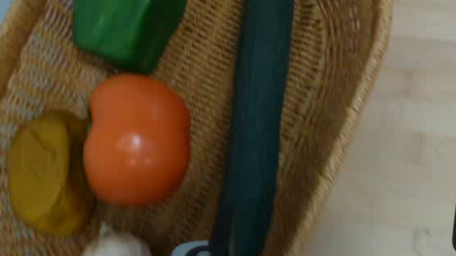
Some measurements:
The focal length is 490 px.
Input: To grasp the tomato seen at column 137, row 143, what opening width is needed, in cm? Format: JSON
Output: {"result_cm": 6.4}
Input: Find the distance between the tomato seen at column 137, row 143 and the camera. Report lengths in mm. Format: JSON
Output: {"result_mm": 305}
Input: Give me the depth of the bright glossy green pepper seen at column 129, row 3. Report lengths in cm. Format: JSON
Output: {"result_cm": 35.0}
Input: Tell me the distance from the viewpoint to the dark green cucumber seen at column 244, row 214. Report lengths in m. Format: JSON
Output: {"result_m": 0.343}
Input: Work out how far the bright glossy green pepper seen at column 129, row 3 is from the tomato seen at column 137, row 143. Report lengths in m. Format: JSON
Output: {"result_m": 0.110}
